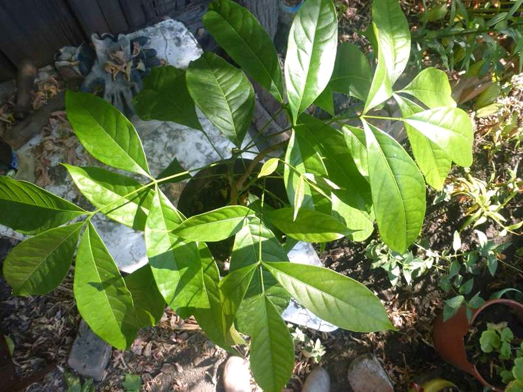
Q: How long is the green leaflet at (x=395, y=190) in actual size?
A: 12.1 centimeters
Q: Would you mind estimating how wide the green leaflet at (x=395, y=190) is?
A: 5.1 centimeters
Q: How much is the width of the gray rock at (x=89, y=354)?
A: 7.1 centimeters
Q: Hey, how wide's the green plant at (x=308, y=345)?
A: 4.0 centimeters
